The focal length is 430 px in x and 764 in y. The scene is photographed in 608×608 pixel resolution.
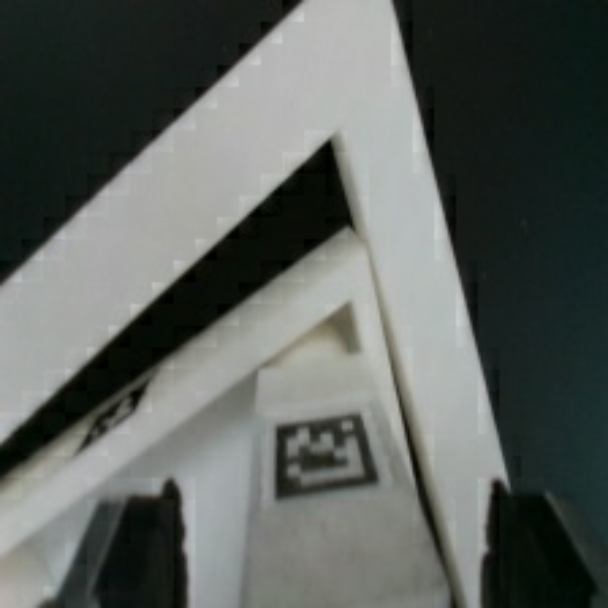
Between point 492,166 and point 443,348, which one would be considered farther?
point 492,166

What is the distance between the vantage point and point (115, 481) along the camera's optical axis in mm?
144

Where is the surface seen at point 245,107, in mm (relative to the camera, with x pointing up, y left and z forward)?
(28, 16, 112)

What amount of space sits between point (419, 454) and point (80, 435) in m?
0.11

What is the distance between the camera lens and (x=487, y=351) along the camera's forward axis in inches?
6.09

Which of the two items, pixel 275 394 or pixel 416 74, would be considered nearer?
pixel 275 394

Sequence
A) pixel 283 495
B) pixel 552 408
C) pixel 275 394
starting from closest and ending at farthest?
pixel 283 495 < pixel 275 394 < pixel 552 408

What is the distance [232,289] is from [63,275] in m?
0.05

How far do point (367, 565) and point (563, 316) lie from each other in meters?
0.12

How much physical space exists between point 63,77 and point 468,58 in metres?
0.13

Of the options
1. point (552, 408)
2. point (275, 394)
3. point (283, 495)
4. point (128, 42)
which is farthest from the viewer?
point (552, 408)

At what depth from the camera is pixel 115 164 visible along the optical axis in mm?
138

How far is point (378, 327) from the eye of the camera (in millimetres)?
122

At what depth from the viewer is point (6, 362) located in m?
0.12

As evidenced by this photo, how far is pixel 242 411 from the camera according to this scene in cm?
15.0

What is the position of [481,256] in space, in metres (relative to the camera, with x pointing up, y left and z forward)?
(0.008, -0.061, 0.150)

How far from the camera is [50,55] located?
0.13 m

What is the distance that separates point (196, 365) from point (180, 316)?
23 millimetres

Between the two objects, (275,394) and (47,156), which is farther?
(47,156)

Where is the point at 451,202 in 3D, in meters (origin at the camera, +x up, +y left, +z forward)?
(0.019, -0.049, 0.147)

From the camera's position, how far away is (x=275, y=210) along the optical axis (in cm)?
14.3

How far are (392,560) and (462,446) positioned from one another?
6.7 centimetres

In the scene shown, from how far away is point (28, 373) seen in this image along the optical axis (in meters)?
0.12
